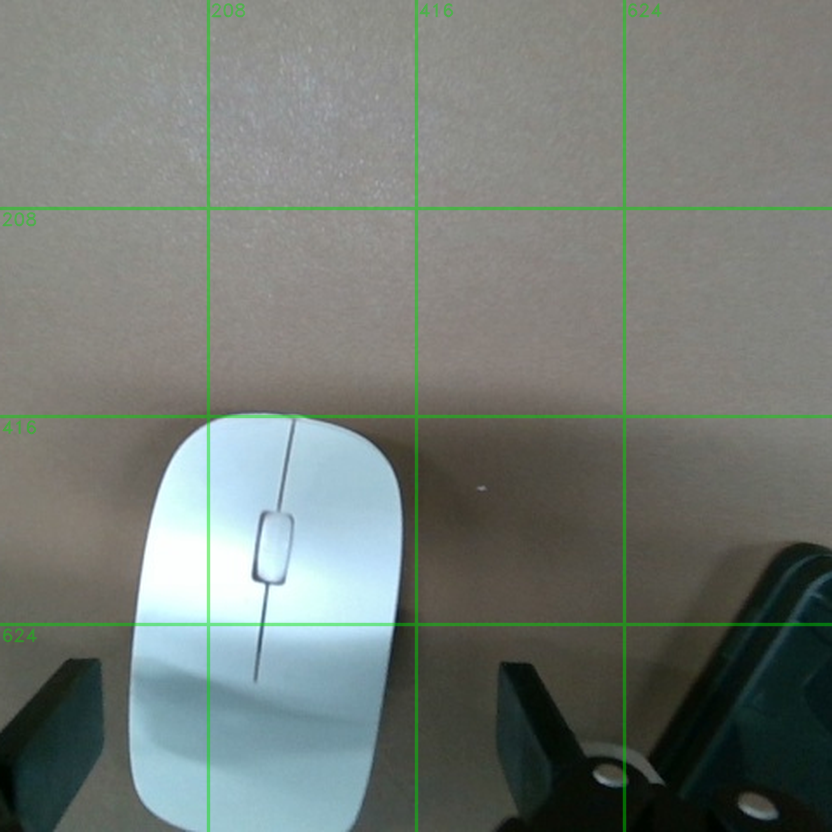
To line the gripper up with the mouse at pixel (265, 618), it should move 0.7 cm left and 2.1 cm up.
